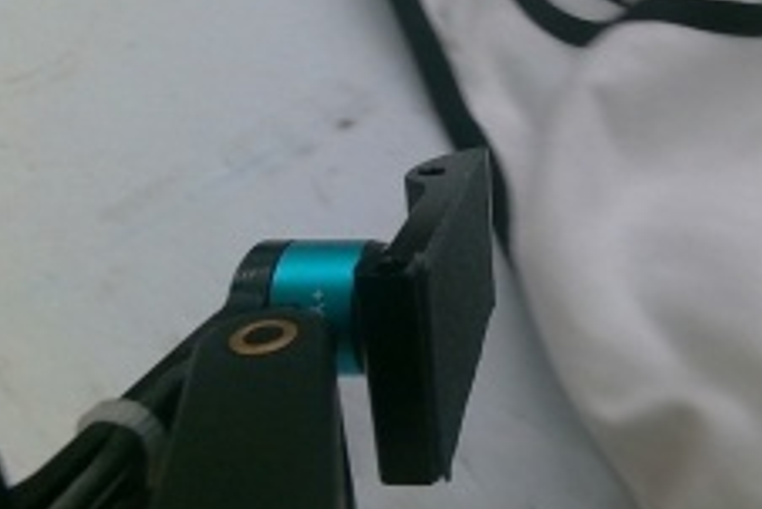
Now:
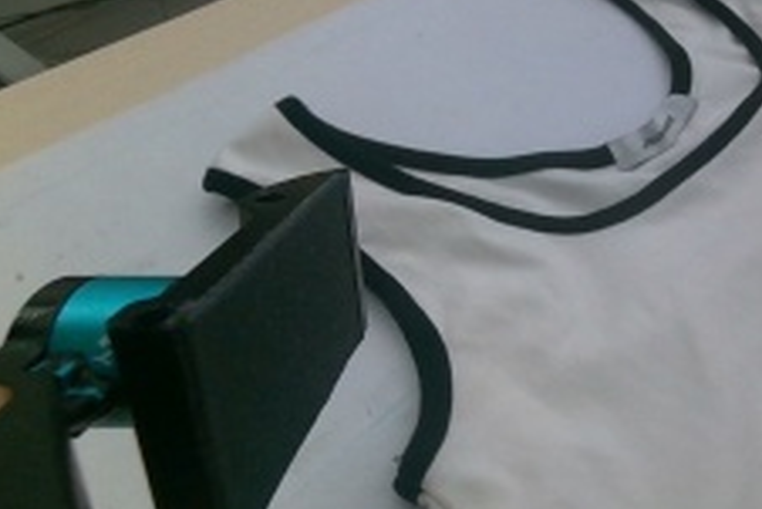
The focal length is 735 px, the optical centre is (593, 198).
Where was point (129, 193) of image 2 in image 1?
out of view
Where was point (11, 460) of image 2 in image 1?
on the gripper
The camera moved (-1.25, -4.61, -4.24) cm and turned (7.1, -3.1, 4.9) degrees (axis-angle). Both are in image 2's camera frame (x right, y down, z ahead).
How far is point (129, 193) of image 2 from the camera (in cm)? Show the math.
Same point in image 1: out of view, so can't triangulate
Depth ≈ 29.1 cm
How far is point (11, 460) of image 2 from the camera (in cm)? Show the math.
Same point in image 1: it moves with the camera, so can't triangulate
Depth ≈ 5.5 cm
